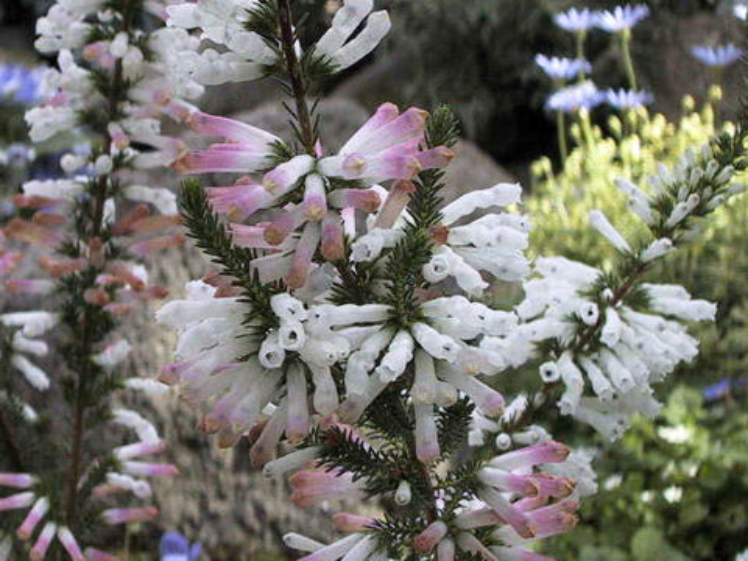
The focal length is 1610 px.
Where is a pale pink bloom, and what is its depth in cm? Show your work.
Pixel: (532, 455)
Opposite edges: (490, 463), (568, 449)
Span in pixels = sqrt((568 - 490)^2 + (463 - 449)^2) = 79 px
Real span ≈ 2.0 cm
Distance from the camera = focal length * real span / span in pixels = 1610 * 2.0 / 79 = 40.8 cm
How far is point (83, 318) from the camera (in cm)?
54.7
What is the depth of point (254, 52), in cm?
37.0
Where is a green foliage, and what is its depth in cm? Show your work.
Pixel: (225, 250)
Opposite edges: (183, 184), (275, 323)
Span in pixels = sqrt((275 - 183)^2 + (323 - 184)^2) = 167 px
Real span ≈ 3.8 cm
Distance from the camera = focal length * real span / span in pixels = 1610 * 3.8 / 167 = 36.6 cm
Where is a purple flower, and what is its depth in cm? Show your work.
Pixel: (575, 98)
Opposite edges: (546, 103), (602, 94)
Span in pixels = sqrt((602 - 546)^2 + (103 - 94)^2) = 57 px
Real span ≈ 3.7 cm
Distance from the camera = focal length * real span / span in pixels = 1610 * 3.7 / 57 = 104.5 cm
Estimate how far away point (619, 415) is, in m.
0.484
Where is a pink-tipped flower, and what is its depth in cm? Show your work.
Pixel: (231, 130)
Opposite edges: (187, 119), (279, 141)
Span in pixels = sqrt((279 - 187)^2 + (141 - 119)^2) = 95 px
Real span ≈ 2.2 cm
Distance from the camera = focal length * real span / span in pixels = 1610 * 2.2 / 95 = 37.3 cm
